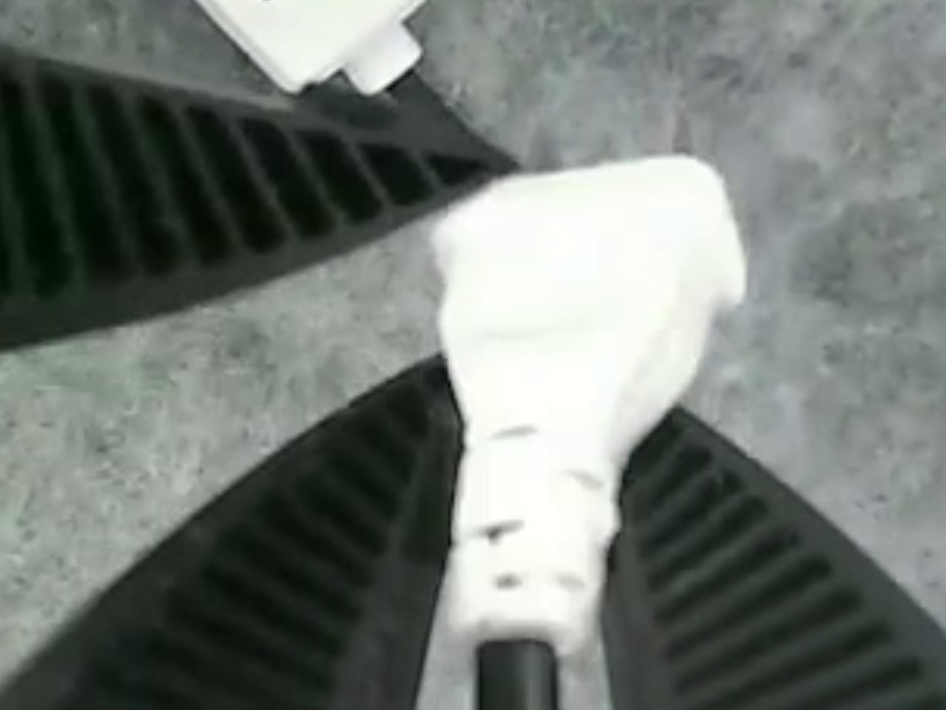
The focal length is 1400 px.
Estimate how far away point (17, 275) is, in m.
0.078
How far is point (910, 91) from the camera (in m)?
0.233
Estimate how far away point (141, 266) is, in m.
0.084
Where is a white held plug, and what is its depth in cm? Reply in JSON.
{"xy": [574, 297], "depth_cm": 11.1}
